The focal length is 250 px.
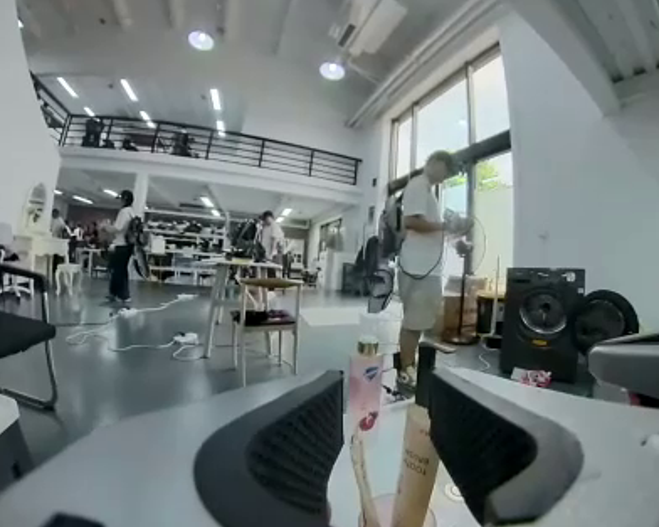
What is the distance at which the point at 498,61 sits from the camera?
96.89 inches

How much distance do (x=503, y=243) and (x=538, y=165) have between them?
40.52 inches

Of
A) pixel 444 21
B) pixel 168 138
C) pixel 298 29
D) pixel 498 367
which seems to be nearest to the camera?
pixel 498 367

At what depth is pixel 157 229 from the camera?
4.68 meters

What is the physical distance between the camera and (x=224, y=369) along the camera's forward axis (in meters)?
1.72

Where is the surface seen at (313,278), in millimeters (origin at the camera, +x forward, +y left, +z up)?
(6025, 377, -355)

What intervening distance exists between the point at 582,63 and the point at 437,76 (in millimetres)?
3174

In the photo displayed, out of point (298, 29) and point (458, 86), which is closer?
point (458, 86)

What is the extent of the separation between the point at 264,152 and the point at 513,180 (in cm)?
478.8

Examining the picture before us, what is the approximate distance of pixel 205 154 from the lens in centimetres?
503.6

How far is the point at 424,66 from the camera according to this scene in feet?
11.37

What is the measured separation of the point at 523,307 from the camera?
4.989 ft

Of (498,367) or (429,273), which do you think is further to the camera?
(498,367)

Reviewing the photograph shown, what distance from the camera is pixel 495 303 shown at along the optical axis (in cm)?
219.1

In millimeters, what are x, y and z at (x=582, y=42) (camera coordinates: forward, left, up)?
(756, -1535, 1429)

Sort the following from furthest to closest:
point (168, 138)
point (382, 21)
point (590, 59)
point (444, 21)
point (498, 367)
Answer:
point (168, 138), point (382, 21), point (444, 21), point (498, 367), point (590, 59)

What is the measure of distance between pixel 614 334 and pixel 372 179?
501.7cm

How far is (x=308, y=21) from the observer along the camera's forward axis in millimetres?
3698

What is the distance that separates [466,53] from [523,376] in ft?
14.29

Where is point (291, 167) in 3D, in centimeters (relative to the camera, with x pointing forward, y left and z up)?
(541.0, 87.6, 207.2)

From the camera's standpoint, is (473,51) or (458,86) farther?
(458,86)

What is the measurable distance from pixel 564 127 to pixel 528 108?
524 mm

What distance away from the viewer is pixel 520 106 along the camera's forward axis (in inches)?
80.00
